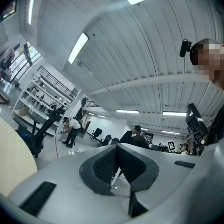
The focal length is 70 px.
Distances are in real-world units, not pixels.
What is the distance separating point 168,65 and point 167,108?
5.893ft

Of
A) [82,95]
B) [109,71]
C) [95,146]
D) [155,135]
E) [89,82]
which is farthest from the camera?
[155,135]

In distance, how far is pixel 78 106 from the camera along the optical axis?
490.3 centimetres

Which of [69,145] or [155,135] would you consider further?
[155,135]

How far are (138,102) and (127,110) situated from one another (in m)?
0.56

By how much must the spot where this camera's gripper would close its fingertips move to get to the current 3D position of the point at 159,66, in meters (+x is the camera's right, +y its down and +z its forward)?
(1.089, -1.104, 1.035)

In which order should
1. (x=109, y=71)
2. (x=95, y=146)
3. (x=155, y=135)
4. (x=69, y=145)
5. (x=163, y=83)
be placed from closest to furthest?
(x=163, y=83) → (x=109, y=71) → (x=69, y=145) → (x=95, y=146) → (x=155, y=135)

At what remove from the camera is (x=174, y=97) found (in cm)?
161.8

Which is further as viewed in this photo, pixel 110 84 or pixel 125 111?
pixel 125 111

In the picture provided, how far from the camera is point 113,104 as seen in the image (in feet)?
12.90

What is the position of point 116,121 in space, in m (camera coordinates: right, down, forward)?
(0.384, 0.690, 5.004)

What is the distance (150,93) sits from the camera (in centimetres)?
201.8

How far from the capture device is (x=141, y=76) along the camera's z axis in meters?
1.62

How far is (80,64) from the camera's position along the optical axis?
1.61 meters

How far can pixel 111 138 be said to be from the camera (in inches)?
169.12

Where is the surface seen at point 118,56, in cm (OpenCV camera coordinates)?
(14.8, -139.5, 135.9)

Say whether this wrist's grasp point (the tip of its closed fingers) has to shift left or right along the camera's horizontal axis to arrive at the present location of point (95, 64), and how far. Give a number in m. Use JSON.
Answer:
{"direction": "left", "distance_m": 0.551}

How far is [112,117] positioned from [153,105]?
3394mm

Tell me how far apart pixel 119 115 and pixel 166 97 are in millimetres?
3325

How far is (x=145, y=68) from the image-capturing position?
4.483 feet

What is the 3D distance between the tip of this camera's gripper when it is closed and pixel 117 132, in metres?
4.72

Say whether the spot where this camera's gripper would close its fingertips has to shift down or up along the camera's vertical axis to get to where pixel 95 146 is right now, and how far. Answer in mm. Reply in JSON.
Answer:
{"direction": "down", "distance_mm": 2131}

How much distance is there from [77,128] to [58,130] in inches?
35.10

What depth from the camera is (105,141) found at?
4.24m

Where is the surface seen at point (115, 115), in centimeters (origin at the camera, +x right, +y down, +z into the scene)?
(27.8, 28.0, 492.2)

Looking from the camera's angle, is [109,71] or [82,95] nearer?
[109,71]

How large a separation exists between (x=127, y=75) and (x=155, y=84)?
2.903 ft
